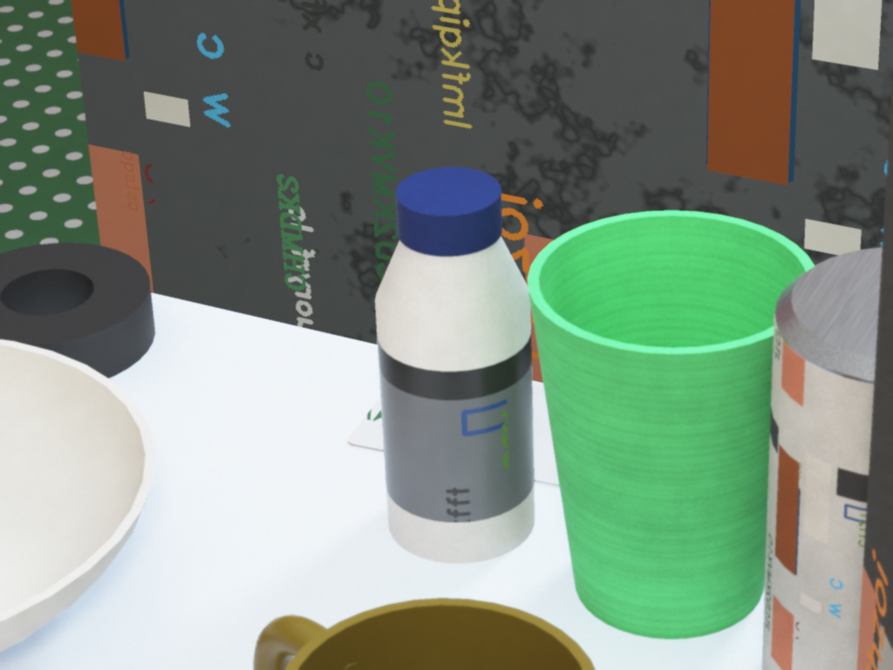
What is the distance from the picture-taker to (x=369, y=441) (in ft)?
2.646

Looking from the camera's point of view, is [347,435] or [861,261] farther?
[347,435]

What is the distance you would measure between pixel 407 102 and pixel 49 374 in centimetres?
46.6

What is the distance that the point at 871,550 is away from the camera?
1.963 ft

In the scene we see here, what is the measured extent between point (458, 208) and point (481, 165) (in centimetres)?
52.1

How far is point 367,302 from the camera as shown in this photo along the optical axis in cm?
129.4

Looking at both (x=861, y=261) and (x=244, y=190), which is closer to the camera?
(x=861, y=261)

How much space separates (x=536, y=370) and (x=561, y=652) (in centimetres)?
68.0

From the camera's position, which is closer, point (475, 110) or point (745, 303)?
point (745, 303)

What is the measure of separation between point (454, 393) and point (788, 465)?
11.7 centimetres

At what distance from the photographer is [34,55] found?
284.1 cm

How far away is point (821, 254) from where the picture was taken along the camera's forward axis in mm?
1156

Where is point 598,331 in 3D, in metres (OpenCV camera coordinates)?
(0.044, -0.001, 0.725)

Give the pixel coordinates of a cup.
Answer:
[663,412]

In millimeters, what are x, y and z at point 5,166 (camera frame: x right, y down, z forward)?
(-458, -175, 2602)

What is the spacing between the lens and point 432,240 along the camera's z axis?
0.702 meters

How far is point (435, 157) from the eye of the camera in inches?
48.43

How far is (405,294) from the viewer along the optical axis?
0.712m
